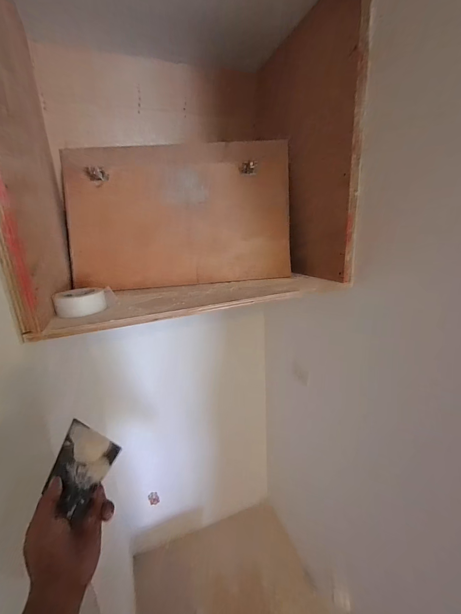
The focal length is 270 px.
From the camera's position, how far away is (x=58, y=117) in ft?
2.927

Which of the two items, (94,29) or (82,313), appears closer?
(82,313)

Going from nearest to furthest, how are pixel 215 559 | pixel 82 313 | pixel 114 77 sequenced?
1. pixel 82 313
2. pixel 114 77
3. pixel 215 559

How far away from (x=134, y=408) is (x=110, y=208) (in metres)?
1.031

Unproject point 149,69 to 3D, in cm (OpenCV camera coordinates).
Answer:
(-27.8, -81.7, 92.2)

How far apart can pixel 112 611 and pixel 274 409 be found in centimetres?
119.8

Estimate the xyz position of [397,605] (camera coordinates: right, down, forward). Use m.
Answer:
(0.646, 1.157, 1.039)

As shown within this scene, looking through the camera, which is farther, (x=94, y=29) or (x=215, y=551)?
(x=215, y=551)

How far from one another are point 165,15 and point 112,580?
227.4 cm

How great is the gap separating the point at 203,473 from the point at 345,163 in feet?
5.581

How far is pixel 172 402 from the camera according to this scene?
4.993 ft

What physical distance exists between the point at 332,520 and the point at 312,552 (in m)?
0.191

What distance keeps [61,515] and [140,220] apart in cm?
77.4

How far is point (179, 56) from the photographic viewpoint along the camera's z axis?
925 mm

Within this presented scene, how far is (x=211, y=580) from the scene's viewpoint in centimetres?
143.9

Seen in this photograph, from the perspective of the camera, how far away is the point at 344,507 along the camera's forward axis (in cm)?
131.4

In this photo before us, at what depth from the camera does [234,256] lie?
95.5cm

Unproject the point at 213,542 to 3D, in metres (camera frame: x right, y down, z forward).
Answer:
(-0.096, 1.345, 1.530)

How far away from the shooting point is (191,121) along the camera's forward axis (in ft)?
3.468

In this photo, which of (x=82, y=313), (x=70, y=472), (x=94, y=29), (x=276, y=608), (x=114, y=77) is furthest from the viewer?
(x=276, y=608)

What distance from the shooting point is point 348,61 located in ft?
2.260

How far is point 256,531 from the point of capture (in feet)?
5.013

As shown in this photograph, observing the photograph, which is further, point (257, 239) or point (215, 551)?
point (215, 551)
